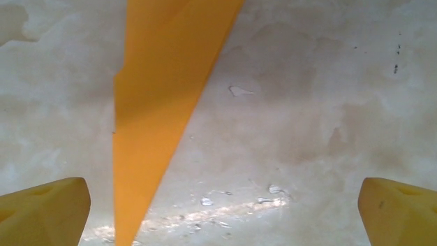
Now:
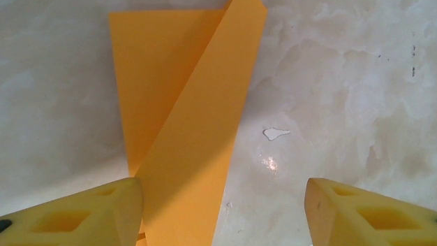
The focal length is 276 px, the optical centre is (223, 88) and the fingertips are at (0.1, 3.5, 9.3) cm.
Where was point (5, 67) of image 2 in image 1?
[67, 8]
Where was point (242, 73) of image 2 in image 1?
[213, 35]
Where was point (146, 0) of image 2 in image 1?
out of view
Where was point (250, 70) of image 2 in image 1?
[221, 35]
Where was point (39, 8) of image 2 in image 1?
out of view
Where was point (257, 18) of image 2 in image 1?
out of view
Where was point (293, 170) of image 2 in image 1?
[251, 126]
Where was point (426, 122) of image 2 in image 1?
[408, 122]
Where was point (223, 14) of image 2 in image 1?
out of view
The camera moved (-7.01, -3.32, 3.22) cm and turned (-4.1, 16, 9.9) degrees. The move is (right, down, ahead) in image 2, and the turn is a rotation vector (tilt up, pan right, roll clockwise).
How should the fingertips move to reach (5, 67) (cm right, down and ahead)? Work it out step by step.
Same point in image 1: (67, 8)
Lens distortion: small
With the camera's turn undone = (67, 8) rotated by (4.1, -16, -9.9) degrees = (-82, 7)
Disparity in x = -82 - 5 = -87 px
Pixels from centre = -82 - 223 = -305 px
Depth = (focal length * move right - pixels from centre * move ahead) / disparity = (276 * (-7.01) - (-305) * 3.22) / (-87) = (-1934.76 - (-982.1)) / (-87) = -952.66 / (-87) = 11.0 cm
Right of the camera = (x - centre x) * depth / focal length = (5 - 223) * 11.0 / 276 = -8.7 cm
Down from the camera = (y - centre y) * depth / focal length = (67 - 88) * 11.0 / 276 = -0.8 cm
Offset = (right, down, depth) - fingertips = (-8.7, -0.8, 11.0) - (0.1, 3.5, 9.3) = (-8.8, -4.3, 1.7) cm
Is that point where the fingertips would close? no
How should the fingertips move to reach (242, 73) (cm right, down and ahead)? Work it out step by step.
Same point in image 1: (213, 35)
Lens distortion: small
With the camera's turn undone = (213, 35) rotated by (4.1, -16, -9.9) degrees = (121, 20)
Disparity in x = 121 - 242 = -121 px
Pixels from centre = 121 - 223 = -102 px
Depth = (focal length * move right - pixels from centre * move ahead) / disparity = (276 * (-7.01) - (-102) * 3.22) / (-121) = (-1934.76 - (-328.44)) / (-121) = -1606.32 / (-121) = 13.3 cm
Right of the camera = (x - centre x) * depth / focal length = (242 - 223) * 13.3 / 276 = 0.9 cm
Down from the camera = (y - centre y) * depth / focal length = (73 - 88) * 13.3 / 276 = -0.7 cm
Offset = (right, down, depth) - fingertips = (0.9, -0.7, 13.3) - (0.1, 3.5, 9.3) = (0.8, -4.2, 4.0) cm
Is that point where the fingertips would close? no
